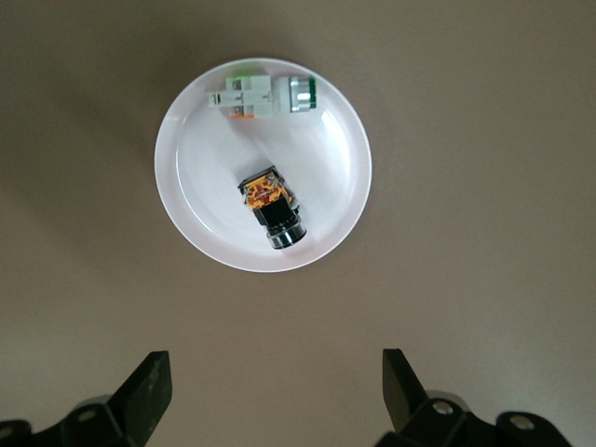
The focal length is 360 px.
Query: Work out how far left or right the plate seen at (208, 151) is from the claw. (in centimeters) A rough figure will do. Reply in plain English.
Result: Maybe 7cm left.
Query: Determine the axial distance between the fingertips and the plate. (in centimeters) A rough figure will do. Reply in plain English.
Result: About 16cm.
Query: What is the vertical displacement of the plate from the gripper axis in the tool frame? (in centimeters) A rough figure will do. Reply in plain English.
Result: You need 11cm up.
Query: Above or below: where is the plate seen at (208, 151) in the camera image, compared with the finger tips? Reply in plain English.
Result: In the camera image, the plate seen at (208, 151) is above the finger tips.
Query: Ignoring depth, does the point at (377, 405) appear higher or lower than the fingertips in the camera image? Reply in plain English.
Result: The point at (377, 405) is lower in the camera image.
